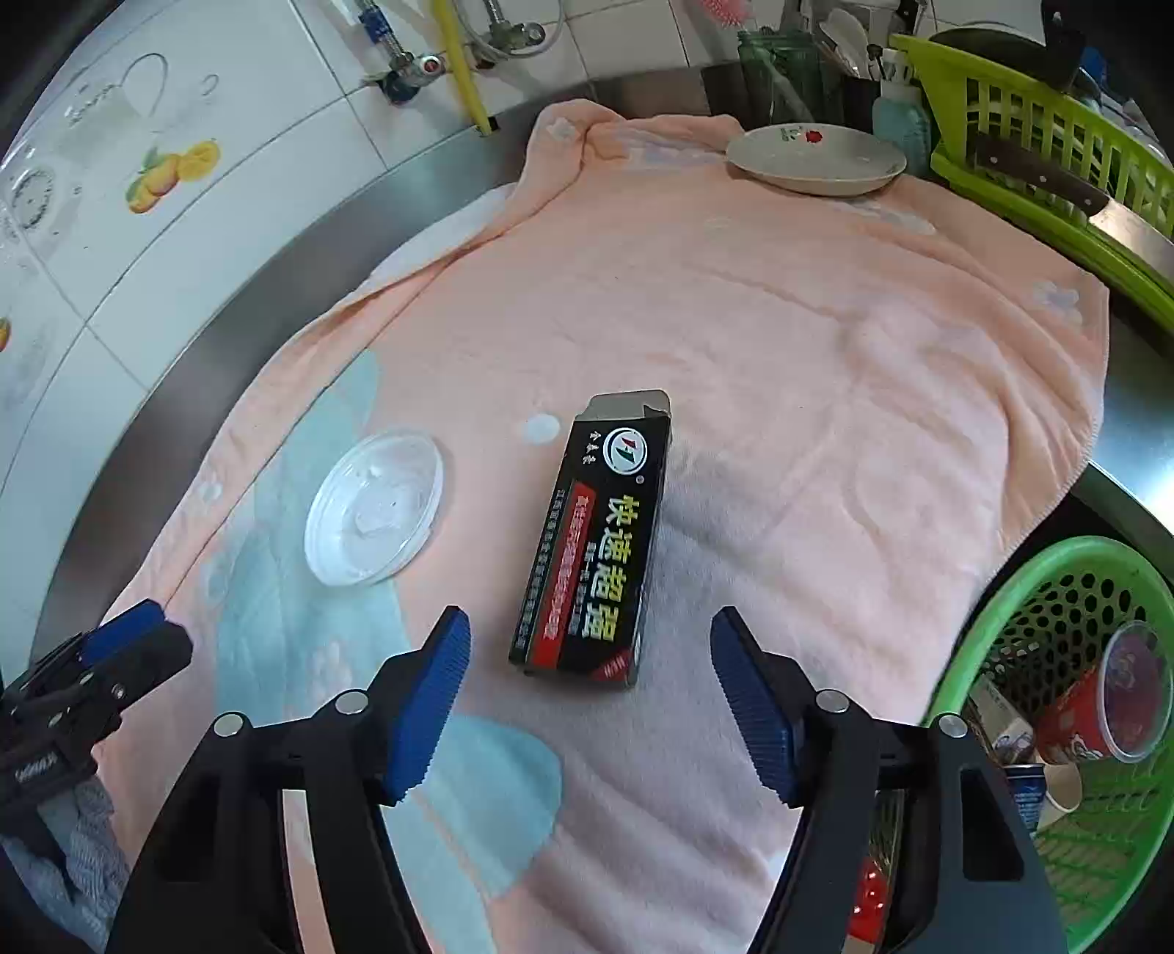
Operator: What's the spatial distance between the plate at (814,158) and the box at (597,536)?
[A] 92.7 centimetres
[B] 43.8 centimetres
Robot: B
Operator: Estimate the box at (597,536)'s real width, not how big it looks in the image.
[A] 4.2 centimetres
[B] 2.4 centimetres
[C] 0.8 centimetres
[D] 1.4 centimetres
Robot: A
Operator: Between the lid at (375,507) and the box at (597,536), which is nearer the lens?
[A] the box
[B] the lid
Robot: A
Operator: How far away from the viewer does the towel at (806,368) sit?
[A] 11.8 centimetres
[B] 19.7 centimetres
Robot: B
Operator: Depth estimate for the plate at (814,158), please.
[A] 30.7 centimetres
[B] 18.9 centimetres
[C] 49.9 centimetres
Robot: A
